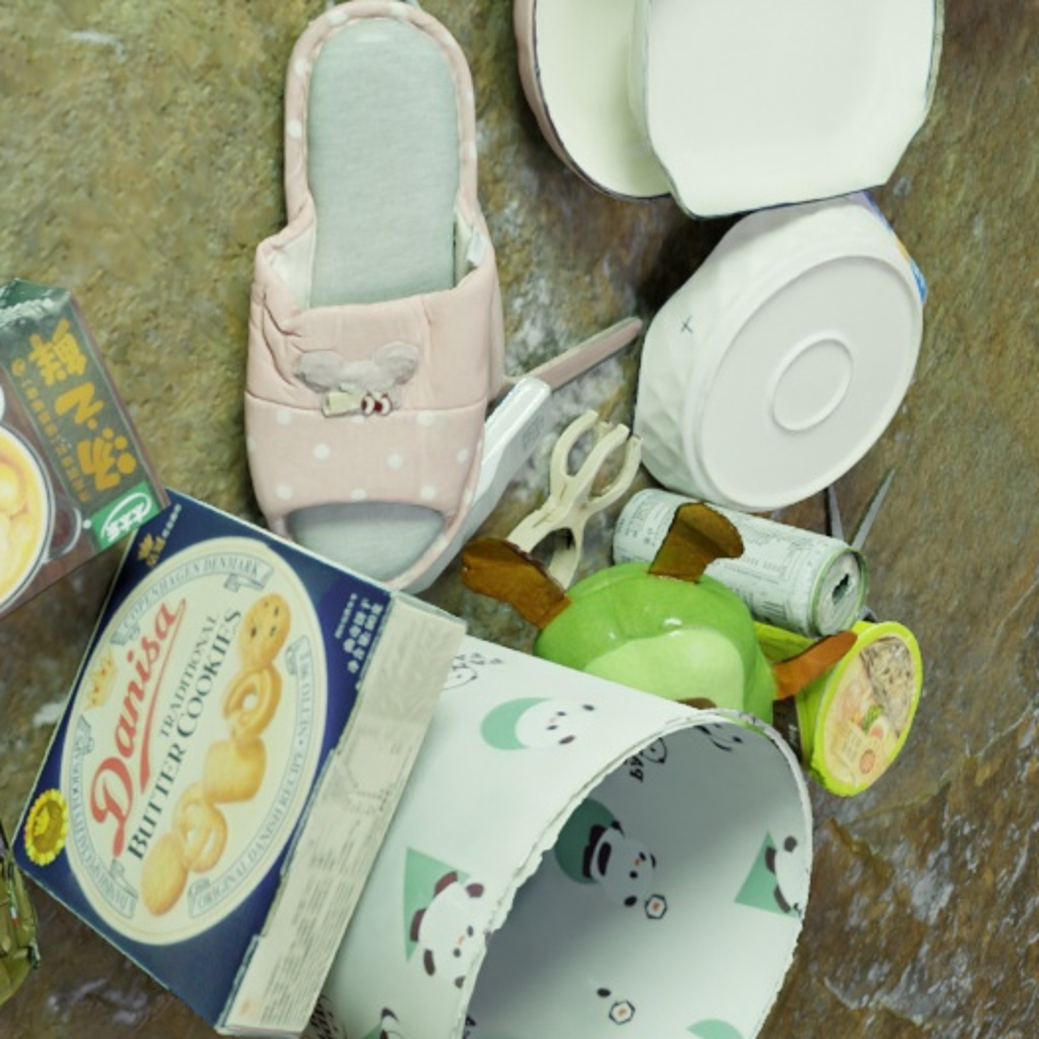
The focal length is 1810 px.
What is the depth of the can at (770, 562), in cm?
104.1
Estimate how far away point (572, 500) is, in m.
0.985
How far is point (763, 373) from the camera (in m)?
1.050
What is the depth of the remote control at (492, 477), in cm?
92.7
